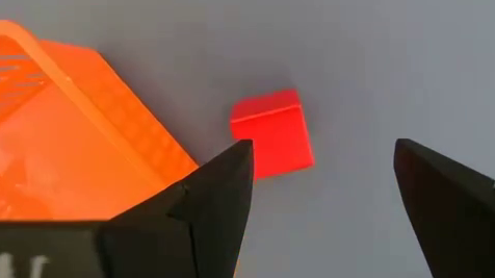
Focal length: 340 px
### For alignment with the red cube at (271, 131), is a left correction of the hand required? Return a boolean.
True

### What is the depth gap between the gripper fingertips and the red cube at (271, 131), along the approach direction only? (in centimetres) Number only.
2.9

